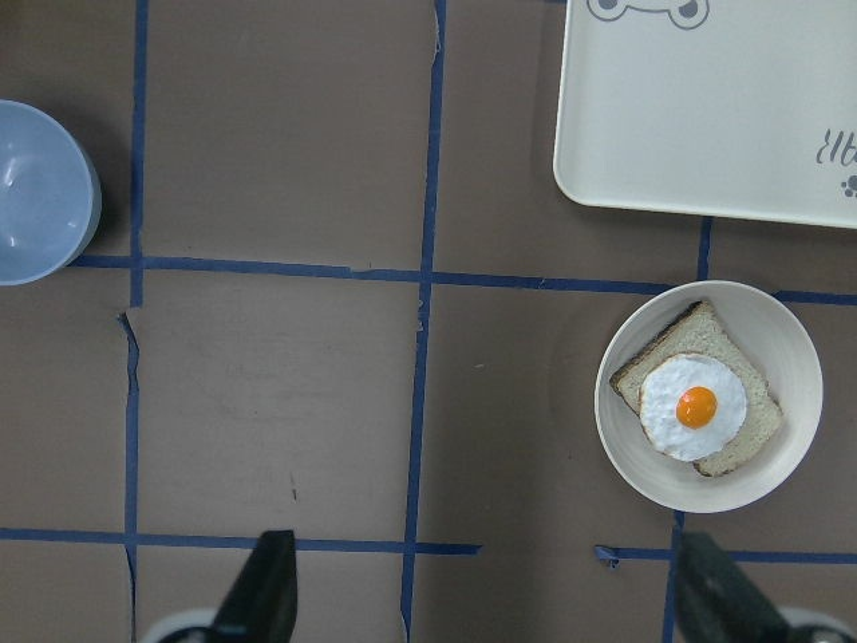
how should the end effector move to reach the bread, relative to itself
Give it in cm. Leave out the unit. Count right and down and forward as positive. 21.0, -1.2, 36.8
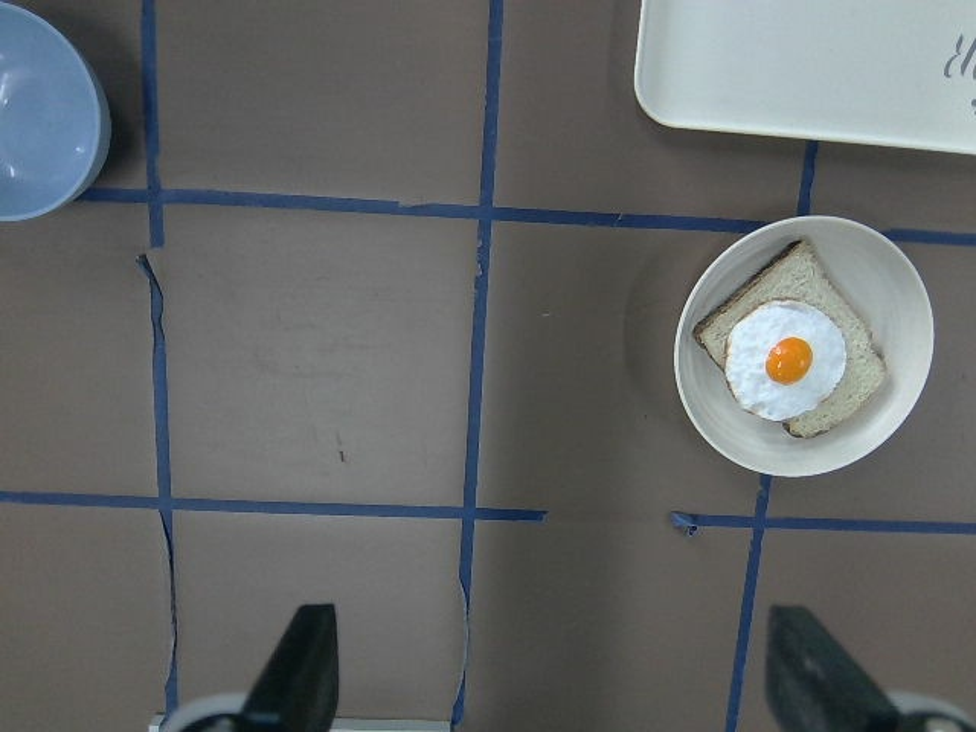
how should the end effector move to reach the bread, relative to itself
Give it in cm. Leave out the unit. Count right and down and forward as positive. 21.3, -8.8, 37.6
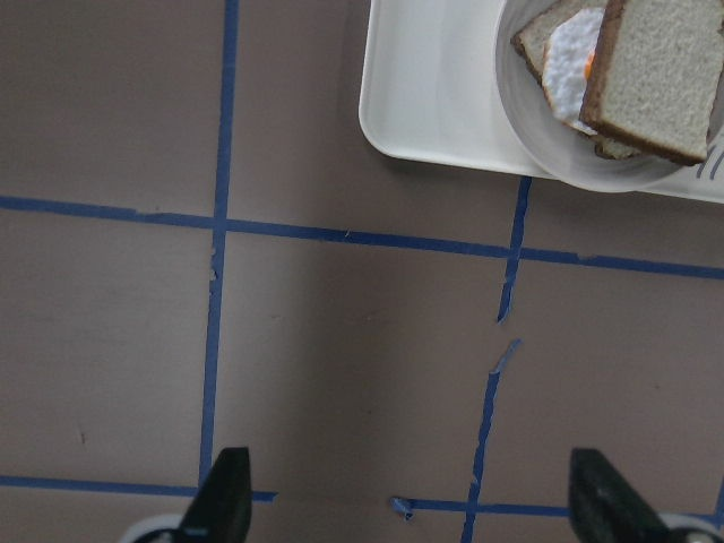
how should the end effector move to reach the bread @ x=649, y=96, relative to itself
Give it in cm. Leave out the unit. Positive means right and down and forward. 18.9, -16.0, 22.6
